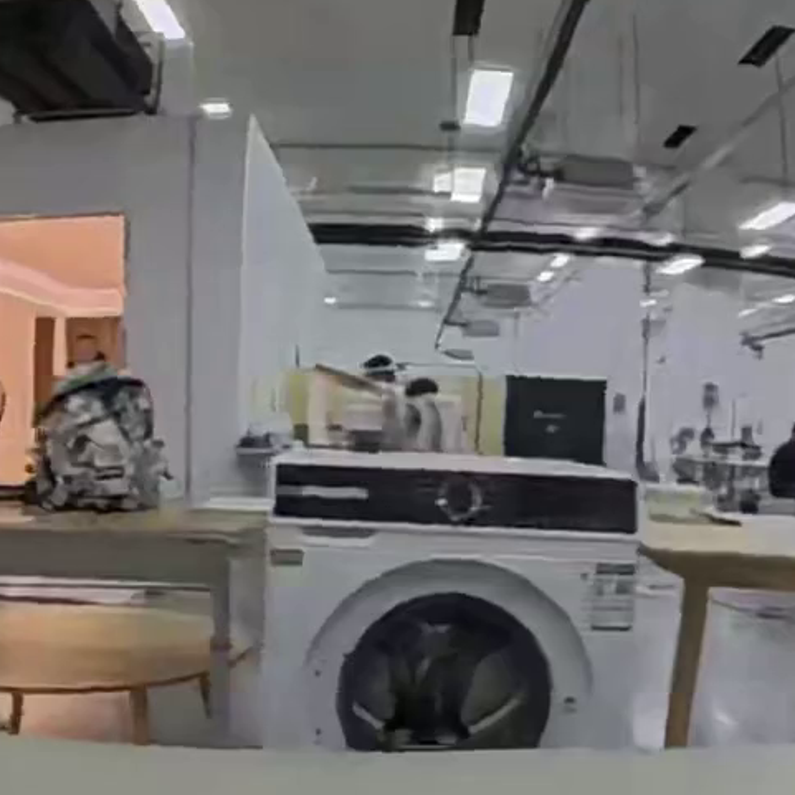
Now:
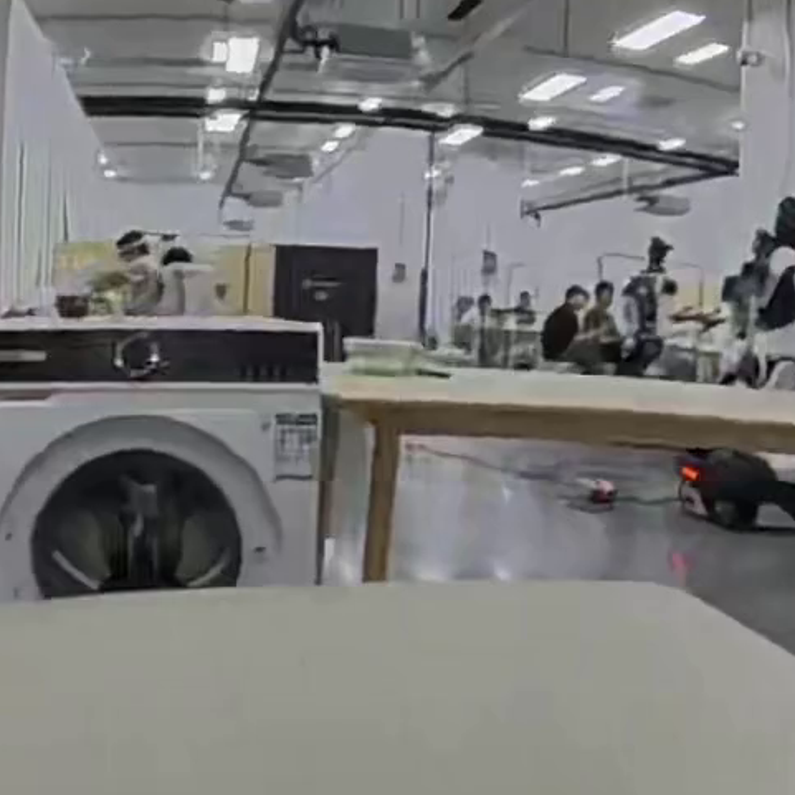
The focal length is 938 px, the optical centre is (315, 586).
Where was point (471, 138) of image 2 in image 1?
[691, 267]
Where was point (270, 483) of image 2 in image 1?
[585, 633]
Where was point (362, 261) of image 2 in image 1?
[591, 394]
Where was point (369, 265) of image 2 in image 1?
[597, 397]
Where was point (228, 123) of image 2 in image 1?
[450, 252]
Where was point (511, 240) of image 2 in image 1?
[733, 372]
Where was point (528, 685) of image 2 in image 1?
out of view
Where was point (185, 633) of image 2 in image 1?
out of view
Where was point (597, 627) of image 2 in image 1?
out of view
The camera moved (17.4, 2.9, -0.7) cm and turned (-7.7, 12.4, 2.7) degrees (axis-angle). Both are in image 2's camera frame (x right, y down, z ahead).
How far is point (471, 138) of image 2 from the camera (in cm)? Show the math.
Match in image 1: (691, 267)
Lens distortion: too large to triangulate
Depth ~ 783.9 cm
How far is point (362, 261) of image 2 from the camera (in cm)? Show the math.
Match in image 1: (591, 394)
Lens distortion: too large to triangulate
Depth ~ 790.7 cm
